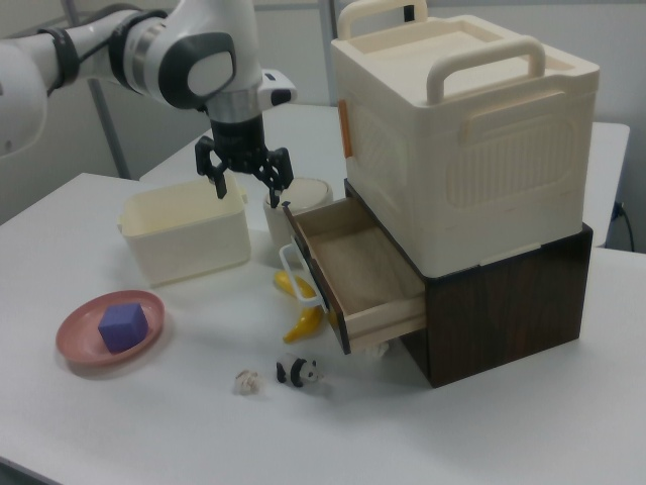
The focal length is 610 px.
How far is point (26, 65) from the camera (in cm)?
57.4
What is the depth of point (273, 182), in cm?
93.1
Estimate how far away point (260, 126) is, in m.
0.879
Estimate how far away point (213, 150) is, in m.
0.930
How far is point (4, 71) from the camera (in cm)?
55.2
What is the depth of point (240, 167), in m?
0.928
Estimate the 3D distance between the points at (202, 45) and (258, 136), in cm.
19.0
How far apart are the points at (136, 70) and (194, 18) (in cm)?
9.1
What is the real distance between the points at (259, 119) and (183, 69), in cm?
18.2
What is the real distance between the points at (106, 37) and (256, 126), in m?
0.227
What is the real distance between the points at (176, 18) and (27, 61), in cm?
19.8
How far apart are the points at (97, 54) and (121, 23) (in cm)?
4.7
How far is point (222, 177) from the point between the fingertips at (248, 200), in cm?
5.5
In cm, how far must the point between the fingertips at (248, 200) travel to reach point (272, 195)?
5.5
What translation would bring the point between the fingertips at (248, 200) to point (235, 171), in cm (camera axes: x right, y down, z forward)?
-1.4, -4.1, -4.8
